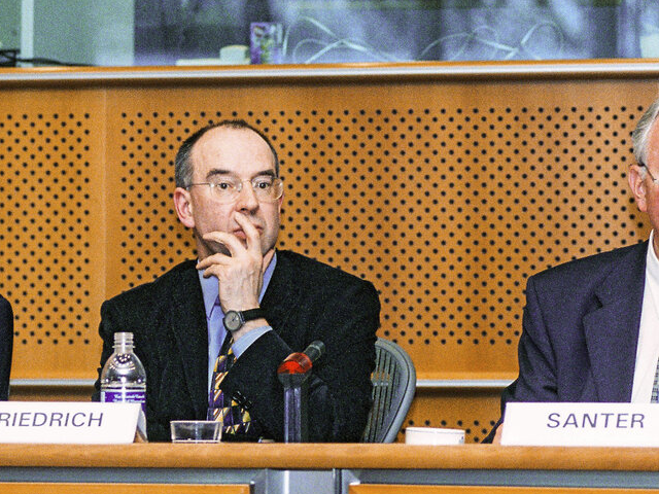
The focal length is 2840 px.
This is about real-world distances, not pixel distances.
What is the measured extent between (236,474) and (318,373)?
1.80 meters

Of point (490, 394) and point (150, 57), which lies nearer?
point (490, 394)

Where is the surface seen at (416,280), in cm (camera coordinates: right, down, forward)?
(23, 9, 747)

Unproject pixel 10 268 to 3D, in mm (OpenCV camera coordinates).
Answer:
(-851, 56, 7567)

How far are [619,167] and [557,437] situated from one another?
11.9ft

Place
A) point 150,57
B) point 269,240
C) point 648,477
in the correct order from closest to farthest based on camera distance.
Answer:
point 648,477, point 269,240, point 150,57

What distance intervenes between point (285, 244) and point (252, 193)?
1630mm

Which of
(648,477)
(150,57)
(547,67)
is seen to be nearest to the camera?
(648,477)

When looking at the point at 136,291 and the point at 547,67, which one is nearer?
the point at 136,291

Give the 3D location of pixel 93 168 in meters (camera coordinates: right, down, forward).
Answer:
(-0.63, -0.21, 7.63)

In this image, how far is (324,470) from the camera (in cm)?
380

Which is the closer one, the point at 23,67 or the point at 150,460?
the point at 150,460

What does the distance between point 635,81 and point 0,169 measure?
5.61 ft

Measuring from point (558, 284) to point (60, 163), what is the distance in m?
2.37

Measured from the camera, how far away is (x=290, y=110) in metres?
7.56

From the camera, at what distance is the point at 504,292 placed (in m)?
7.44

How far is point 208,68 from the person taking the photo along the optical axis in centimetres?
758

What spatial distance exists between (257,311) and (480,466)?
1.85 meters

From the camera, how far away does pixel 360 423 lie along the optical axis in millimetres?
5624

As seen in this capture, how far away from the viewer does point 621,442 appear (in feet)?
12.4

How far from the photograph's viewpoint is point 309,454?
380 cm

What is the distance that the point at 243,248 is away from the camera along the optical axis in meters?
5.70

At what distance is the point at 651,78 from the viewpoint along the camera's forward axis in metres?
7.37
